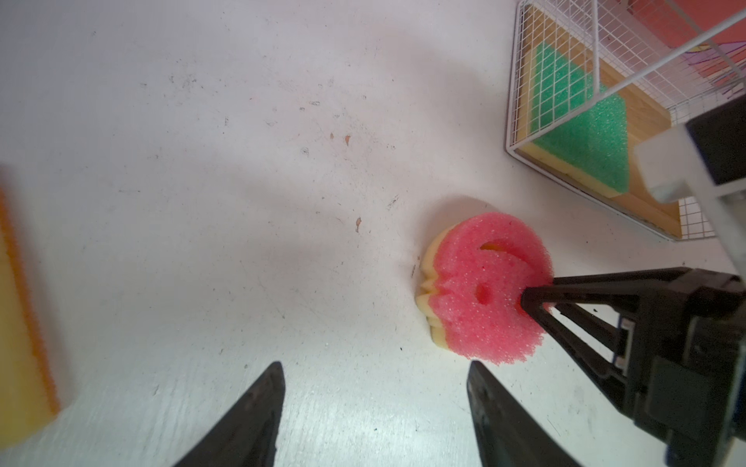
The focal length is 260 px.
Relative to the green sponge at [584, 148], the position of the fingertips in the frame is lower.
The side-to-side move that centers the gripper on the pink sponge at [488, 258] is 3.2 inches to the right.
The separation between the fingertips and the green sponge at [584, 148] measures 11.6 inches.
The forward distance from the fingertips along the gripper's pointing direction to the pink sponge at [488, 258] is 3.8 inches.
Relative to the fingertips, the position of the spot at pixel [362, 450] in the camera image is lower.
